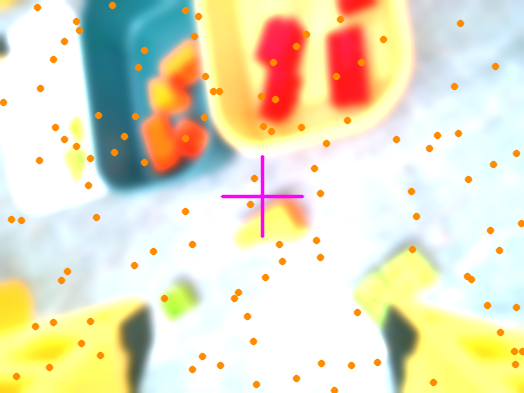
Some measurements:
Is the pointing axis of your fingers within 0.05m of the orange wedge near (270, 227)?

No.

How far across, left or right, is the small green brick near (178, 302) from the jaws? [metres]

Left 0.098m.

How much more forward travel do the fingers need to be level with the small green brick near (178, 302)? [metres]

0.202m.

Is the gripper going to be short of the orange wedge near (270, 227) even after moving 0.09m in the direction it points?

Yes.

